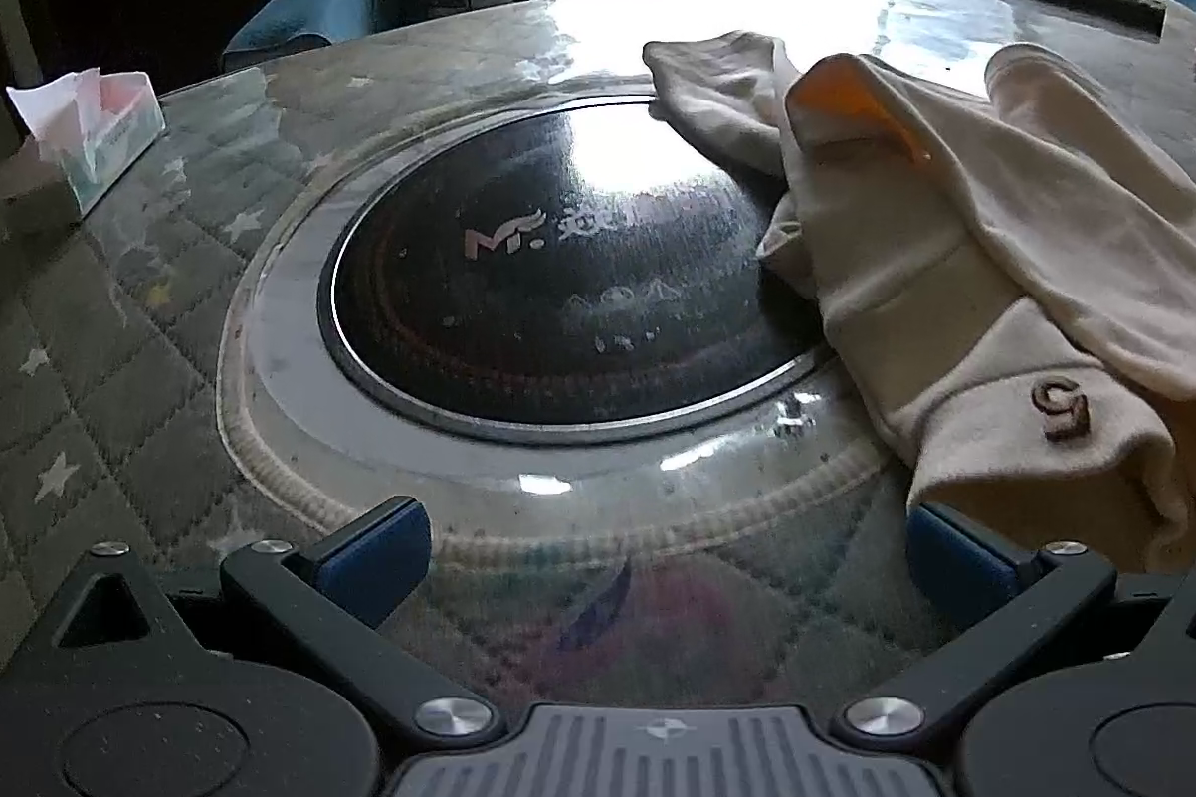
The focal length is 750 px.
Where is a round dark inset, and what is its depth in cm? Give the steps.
Position in the image: (562, 279)
Edge pixels: (323, 336), (764, 232)
Size in pixels = sqrt((764 - 323)**2 + (336 - 232)**2) = 453 px
Actual size ~ 18.0 cm
Distance = focal length * actual size / size in pixels = 750 * 18.0 / 453 = 29.8 cm
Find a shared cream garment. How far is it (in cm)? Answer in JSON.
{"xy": [976, 252], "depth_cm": 21.6}
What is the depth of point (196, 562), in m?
0.185
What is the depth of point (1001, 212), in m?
0.229
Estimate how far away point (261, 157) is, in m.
0.392
